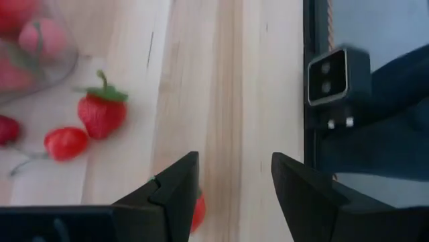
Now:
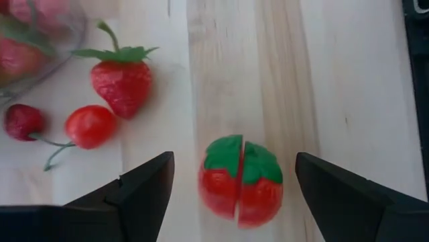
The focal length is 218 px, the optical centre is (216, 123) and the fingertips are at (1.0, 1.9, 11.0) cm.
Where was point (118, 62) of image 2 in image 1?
[104, 99]
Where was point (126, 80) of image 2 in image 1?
[107, 113]
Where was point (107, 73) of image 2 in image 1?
[93, 106]
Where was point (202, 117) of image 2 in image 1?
[159, 148]
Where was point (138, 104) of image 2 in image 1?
[110, 132]
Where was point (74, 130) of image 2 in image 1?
[52, 145]
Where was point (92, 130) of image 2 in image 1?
[67, 147]
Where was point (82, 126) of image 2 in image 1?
[60, 143]
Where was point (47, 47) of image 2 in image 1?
[40, 72]
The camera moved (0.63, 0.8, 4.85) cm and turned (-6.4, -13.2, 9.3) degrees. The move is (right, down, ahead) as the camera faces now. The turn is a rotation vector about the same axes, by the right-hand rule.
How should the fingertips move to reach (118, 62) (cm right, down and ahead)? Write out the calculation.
Same point in image 1: (104, 99)
Lens distortion: small
With the camera's turn undone = (104, 99) rotated by (6.4, 13.2, -9.3) degrees = (156, 90)
Parallax in x = 156 - 118 = 38 px
Pixels from centre = 156 - 216 = -60 px
Depth = (focal length * move right - pixels from centre * move ahead) / parallax = (218 * 0.63 - (-60) * 4.85) / 38 = (137.34 - (-291)) / 38 = 428.34 / 38 = 11.3 cm
Right of the camera = (x - centre x) * depth / focal length = (118 - 216) * 11.3 / 218 = -5.1 cm
Down from the camera = (y - centre y) * depth / focal length = (62 - 123) * 11.3 / 218 = -3.2 cm
From the fingertips = (right, down, depth) - fingertips = (-5.1, -3.2, 11.3) - (1.0, 1.9, 11.0) = (-6.1, -5.1, 0.3) cm
Is that point where the fingertips would close? no
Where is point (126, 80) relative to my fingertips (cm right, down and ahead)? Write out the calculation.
Same point in image 1: (107, 113)
Lens distortion: small
With the camera's turn undone = (107, 113) rotated by (6.4, 13.2, -9.3) degrees = (161, 103)
Parallax in x = 161 - 126 = 35 px
Pixels from centre = 161 - 216 = -55 px
Depth = (focal length * move right - pixels from centre * move ahead) / parallax = (218 * 0.63 - (-55) * 4.85) / 35 = (137.34 - (-266.75)) / 35 = 404.09 / 35 = 11.5 cm
Right of the camera = (x - centre x) * depth / focal length = (126 - 216) * 11.5 / 218 = -4.7 cm
Down from the camera = (y - centre y) * depth / focal length = (80 - 123) * 11.5 / 218 = -2.3 cm
From the fingertips = (right, down, depth) - fingertips = (-4.7, -2.3, 11.5) - (1.0, 1.9, 11.0) = (-5.7, -4.2, 0.5) cm
Is that point where the fingertips would close? no
